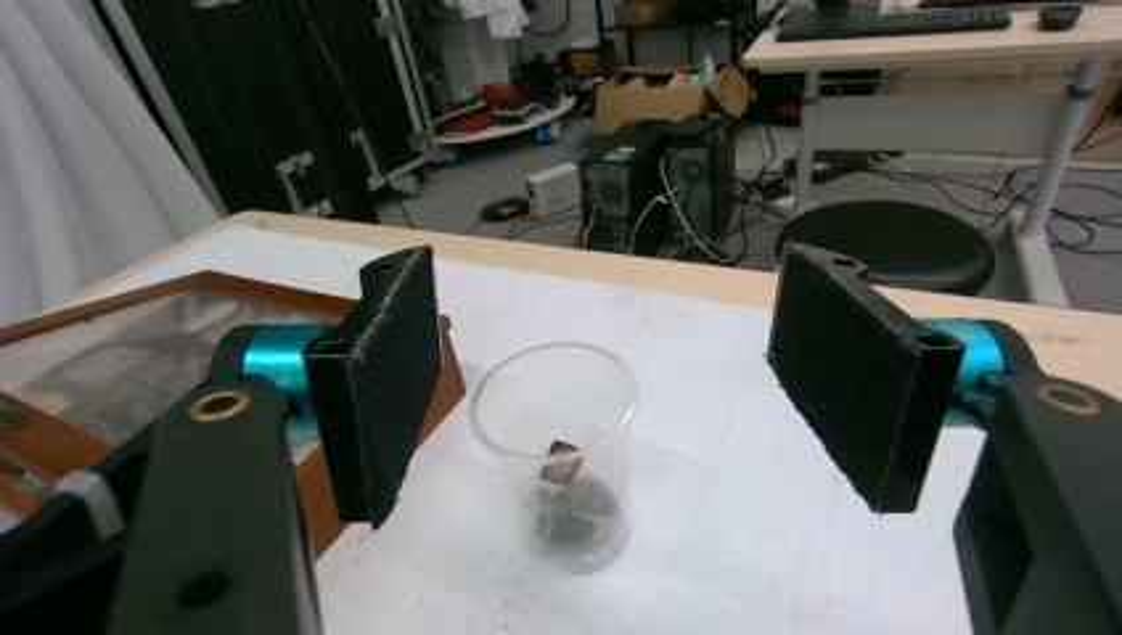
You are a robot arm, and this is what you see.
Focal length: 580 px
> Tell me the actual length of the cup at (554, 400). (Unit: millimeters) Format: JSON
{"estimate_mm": 100}
